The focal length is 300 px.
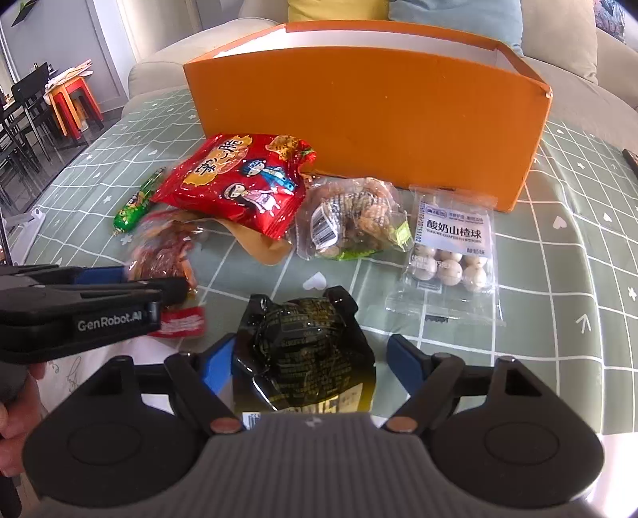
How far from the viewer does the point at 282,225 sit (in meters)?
0.173

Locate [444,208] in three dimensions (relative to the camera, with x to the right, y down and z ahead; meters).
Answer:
(0.091, -0.042, 0.194)

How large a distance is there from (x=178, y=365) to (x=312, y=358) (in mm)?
62

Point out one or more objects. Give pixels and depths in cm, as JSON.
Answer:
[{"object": "white label", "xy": [451, 247], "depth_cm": 17.4}]

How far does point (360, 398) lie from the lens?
0.382 feet

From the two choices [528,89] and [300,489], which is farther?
[528,89]

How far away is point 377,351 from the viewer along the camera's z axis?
154 millimetres

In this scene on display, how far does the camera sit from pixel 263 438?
49mm

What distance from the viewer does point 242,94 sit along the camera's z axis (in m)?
0.208

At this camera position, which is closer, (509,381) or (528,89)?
(509,381)

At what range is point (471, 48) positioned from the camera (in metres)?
0.250

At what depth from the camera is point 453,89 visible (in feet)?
0.490

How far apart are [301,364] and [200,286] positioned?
4.23 inches

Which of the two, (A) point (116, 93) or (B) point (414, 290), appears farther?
(A) point (116, 93)

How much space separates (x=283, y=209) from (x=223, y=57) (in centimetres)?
14.2

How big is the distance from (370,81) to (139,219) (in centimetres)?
22.7

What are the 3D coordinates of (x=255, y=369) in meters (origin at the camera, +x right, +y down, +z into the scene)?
(-0.025, 0.042, 0.118)

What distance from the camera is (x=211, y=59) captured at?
187 mm
